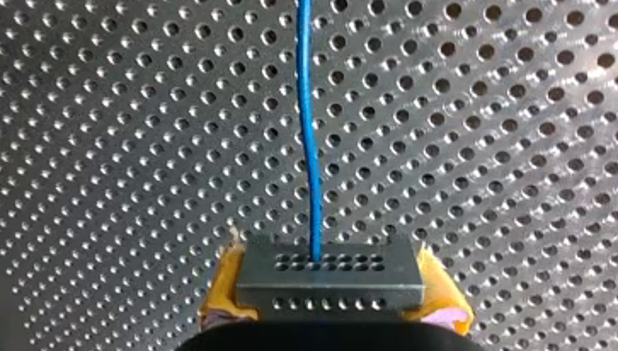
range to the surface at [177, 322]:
420 millimetres
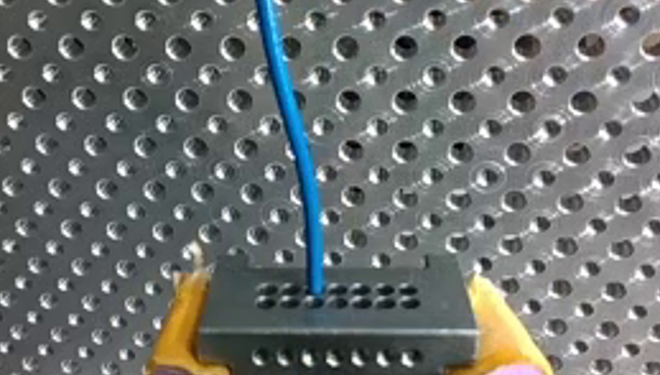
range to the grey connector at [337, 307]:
123 millimetres
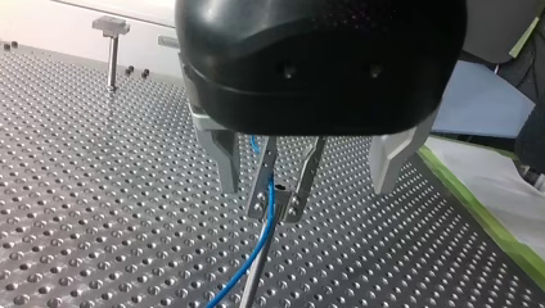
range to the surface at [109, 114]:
549 millimetres
